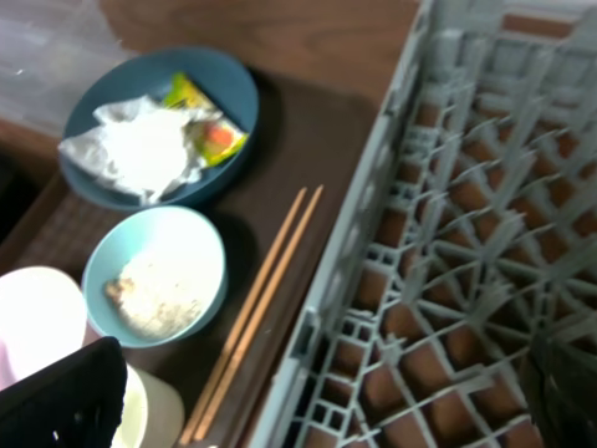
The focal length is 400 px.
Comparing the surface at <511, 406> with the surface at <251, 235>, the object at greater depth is the surface at <251, 235>.
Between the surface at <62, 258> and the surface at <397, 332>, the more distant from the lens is the surface at <62, 258>.
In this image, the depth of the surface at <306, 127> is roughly 17.1in.
